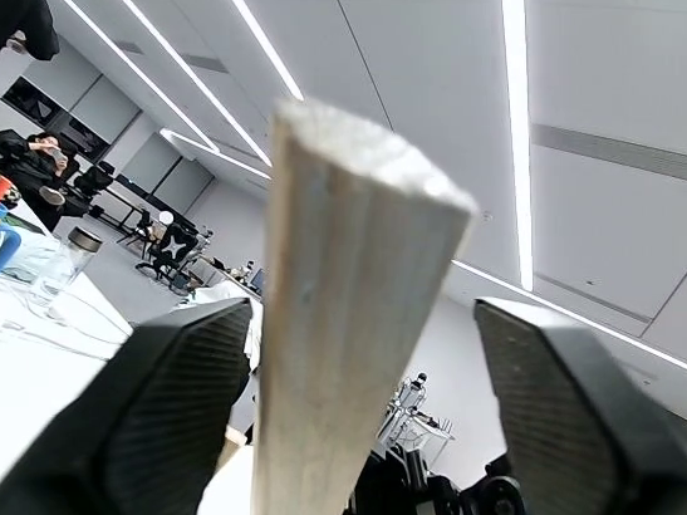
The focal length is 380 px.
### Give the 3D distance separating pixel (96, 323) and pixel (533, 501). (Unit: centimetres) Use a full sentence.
Pixel (533, 501) lies at a distance from pixel (96, 323) of about 108.0 centimetres.

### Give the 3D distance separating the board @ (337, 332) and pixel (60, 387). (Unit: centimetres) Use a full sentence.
Pixel (60, 387) lies at a distance from the board @ (337, 332) of about 72.2 centimetres.

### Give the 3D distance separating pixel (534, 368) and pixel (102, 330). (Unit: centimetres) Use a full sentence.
Pixel (102, 330) lies at a distance from pixel (534, 368) of about 104.3 centimetres.

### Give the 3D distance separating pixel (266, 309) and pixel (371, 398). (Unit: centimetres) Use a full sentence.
Pixel (371, 398) lies at a distance from pixel (266, 309) of about 2.8 centimetres.

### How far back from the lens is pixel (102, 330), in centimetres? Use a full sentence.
The z-distance from the camera to pixel (102, 330) is 90.6 centimetres.

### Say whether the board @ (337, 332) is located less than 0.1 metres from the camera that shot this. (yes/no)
Yes

